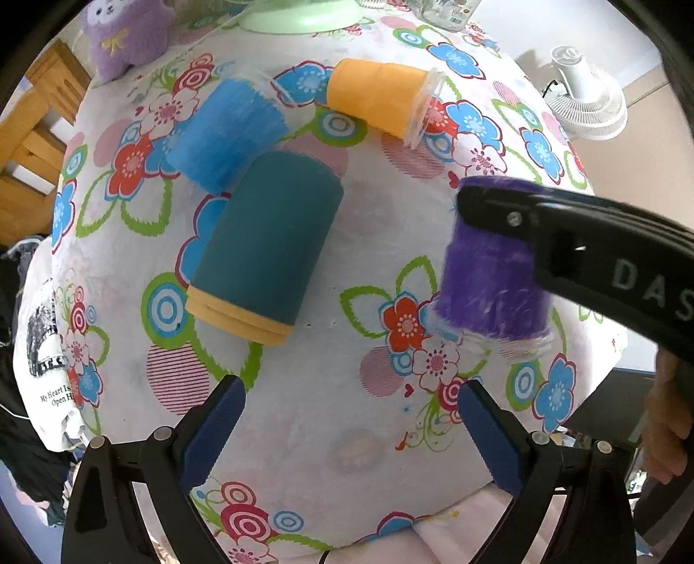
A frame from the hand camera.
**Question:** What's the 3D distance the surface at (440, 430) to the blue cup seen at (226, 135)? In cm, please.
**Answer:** 26.8 centimetres

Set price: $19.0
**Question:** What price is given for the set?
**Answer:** $19.0

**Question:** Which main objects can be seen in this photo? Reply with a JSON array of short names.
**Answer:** ["blue cup", "orange cup", "purple cup", "teal cylinder with a yellow-orange base", "purple plush toy", "white fan", "floral tablecloth", "black gripper"]

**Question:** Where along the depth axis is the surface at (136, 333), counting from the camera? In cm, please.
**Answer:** 16.1 centimetres

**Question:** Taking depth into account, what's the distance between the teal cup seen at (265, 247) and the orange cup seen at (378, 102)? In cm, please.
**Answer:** 13.7 centimetres

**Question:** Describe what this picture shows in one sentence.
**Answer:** A table with a floral cloth is seen from above, holding colourful cups and a teal cylinder, with black gripper parts reaching into view.

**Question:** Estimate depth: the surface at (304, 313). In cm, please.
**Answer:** 18.3 centimetres

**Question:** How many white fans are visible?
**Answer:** One fan

